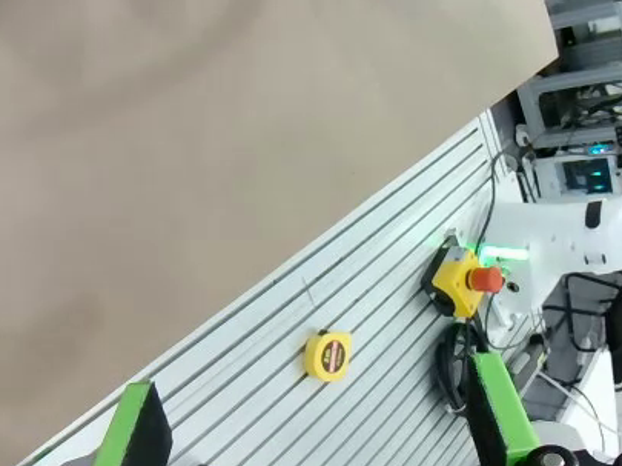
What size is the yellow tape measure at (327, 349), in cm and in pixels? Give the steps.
Physical size ~ 6.1 cm
Opposite edges: (327, 331), (327, 382)
Size in the image = 382 - 331 = 51 px
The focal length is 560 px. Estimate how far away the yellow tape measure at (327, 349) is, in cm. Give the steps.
Depth = focal length * physical size / size in the image = 560 * 6.1 / 51 = 67.0 cm
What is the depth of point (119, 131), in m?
0.354
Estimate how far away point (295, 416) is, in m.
0.637
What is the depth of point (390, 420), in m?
0.760
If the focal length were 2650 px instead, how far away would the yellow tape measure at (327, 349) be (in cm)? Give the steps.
Depth = focal length * physical size / size in the image = 2650 * 6.1 / 51 = 317.0 cm
